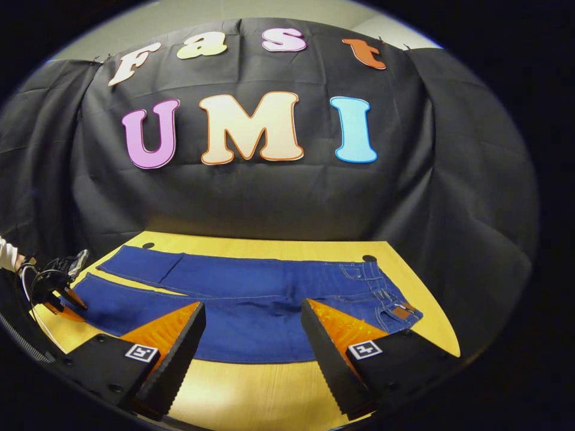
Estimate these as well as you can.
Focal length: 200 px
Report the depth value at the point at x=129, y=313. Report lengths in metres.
Close to 0.268 metres.
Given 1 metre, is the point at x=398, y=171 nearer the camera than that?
Yep
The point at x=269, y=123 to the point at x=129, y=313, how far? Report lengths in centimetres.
I get 74.7 centimetres.
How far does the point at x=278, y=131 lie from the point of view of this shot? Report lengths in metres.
I'd estimate 0.584 metres.
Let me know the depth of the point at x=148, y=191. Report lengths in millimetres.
Maybe 606 millimetres.
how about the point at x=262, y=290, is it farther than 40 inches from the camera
Nope
